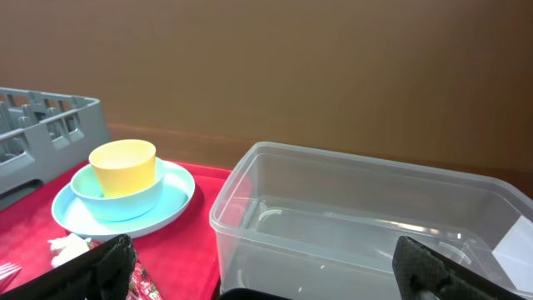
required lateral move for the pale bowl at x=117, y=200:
left
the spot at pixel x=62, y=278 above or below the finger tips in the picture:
below
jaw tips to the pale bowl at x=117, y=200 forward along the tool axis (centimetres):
19
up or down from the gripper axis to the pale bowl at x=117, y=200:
down
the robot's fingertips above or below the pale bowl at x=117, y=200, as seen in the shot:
below
